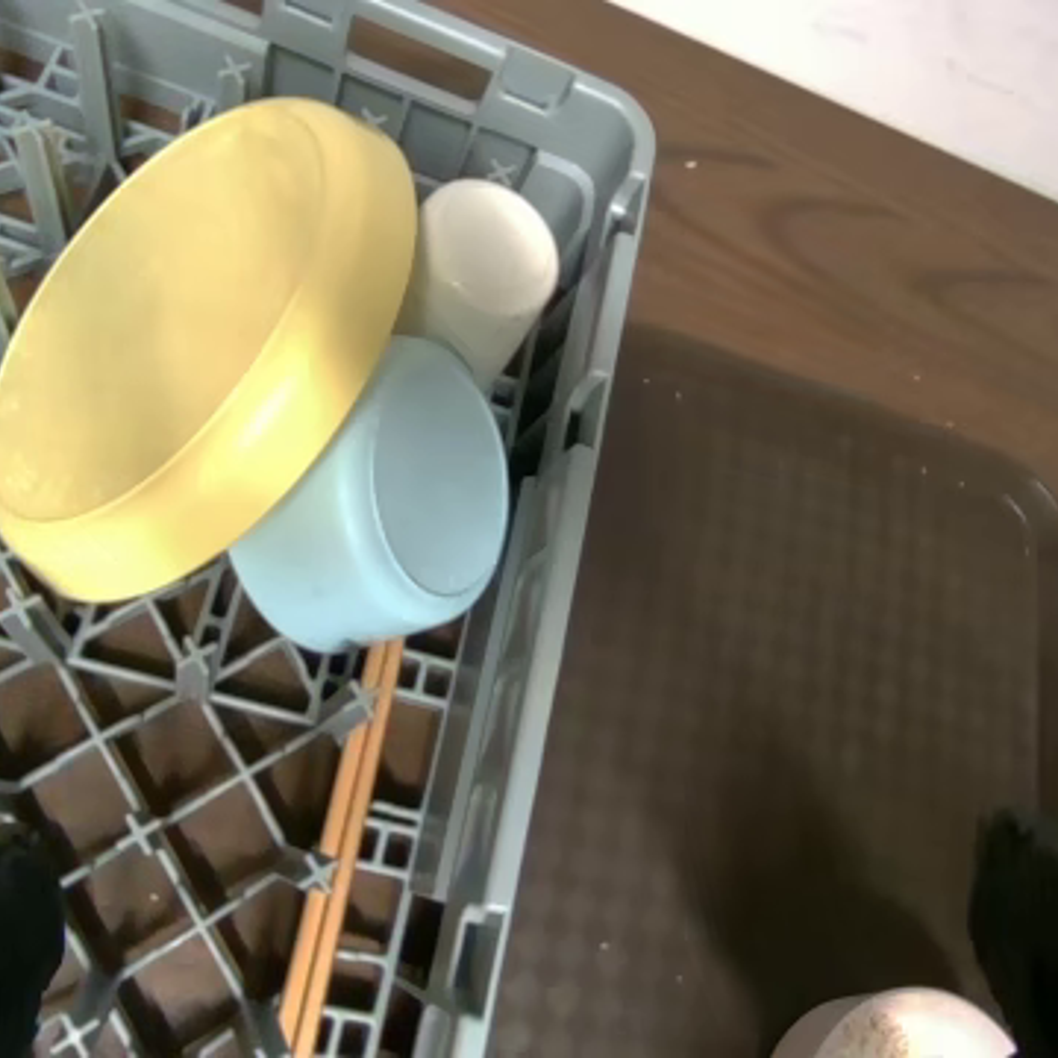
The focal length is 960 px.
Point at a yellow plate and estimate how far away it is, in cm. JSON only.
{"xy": [207, 324], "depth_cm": 27.4}
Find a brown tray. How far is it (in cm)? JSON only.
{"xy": [821, 692], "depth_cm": 45.5}
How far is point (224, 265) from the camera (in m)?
0.282
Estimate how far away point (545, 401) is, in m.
0.397
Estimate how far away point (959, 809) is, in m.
0.459
